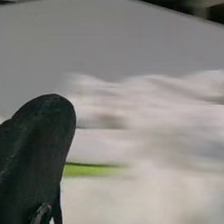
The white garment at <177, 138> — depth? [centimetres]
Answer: 28.3 centimetres
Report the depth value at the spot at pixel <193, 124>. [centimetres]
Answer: 33.7 centimetres
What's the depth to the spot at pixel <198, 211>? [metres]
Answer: 0.230 metres
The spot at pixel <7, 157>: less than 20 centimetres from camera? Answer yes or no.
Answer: yes
